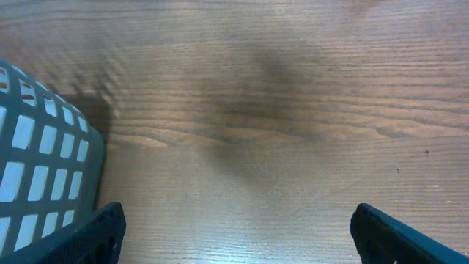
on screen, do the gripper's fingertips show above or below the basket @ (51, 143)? below
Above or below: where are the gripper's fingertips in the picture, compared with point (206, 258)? above
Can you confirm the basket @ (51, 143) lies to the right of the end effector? no
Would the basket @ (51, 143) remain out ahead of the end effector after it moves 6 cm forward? yes
